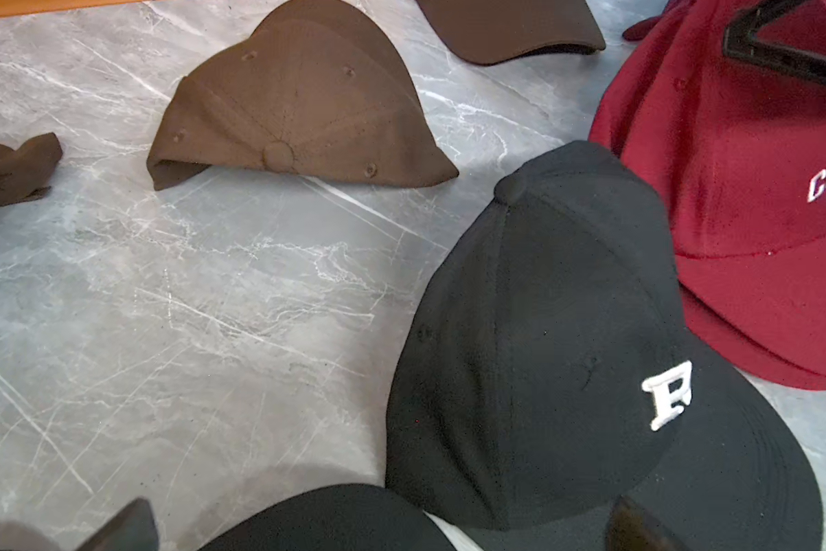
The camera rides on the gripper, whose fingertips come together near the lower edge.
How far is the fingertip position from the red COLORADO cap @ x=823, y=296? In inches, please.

11.8 inches

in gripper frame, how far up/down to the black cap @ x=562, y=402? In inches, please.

1.9 inches down

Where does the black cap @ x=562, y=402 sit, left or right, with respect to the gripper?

Right

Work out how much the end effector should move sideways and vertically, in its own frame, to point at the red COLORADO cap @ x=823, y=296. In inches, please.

9.7 inches right; 1.8 inches down

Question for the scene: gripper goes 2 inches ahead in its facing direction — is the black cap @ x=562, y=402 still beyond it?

Yes

